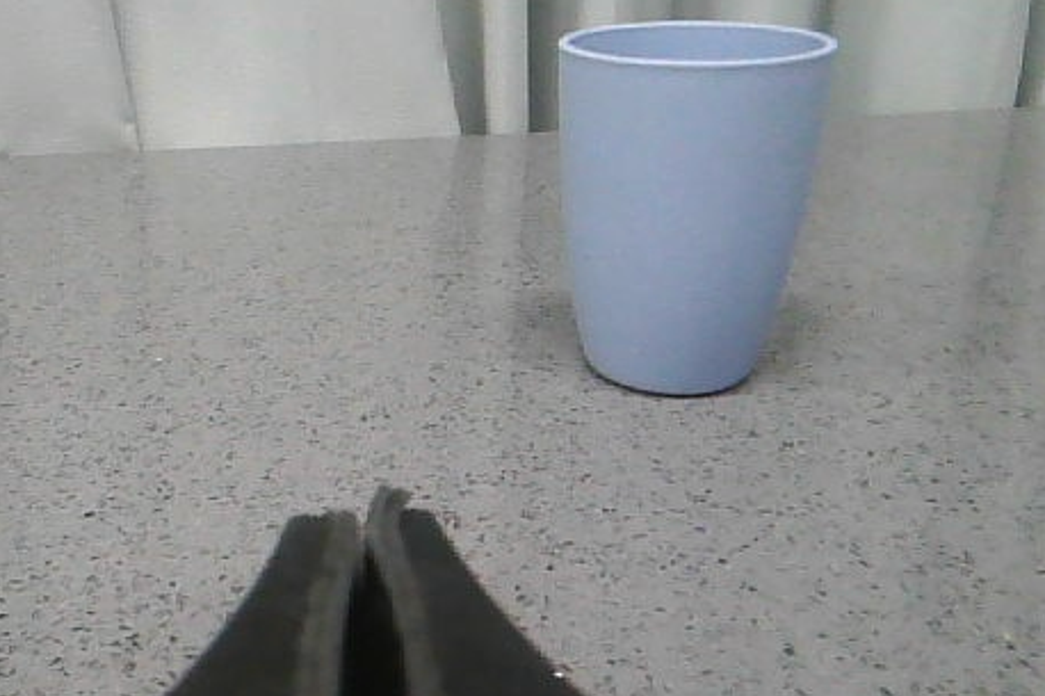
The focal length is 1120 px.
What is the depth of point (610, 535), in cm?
28.2
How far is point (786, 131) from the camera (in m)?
0.307
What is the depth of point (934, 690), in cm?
22.7
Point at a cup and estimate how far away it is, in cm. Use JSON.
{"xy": [687, 119], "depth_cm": 30.3}
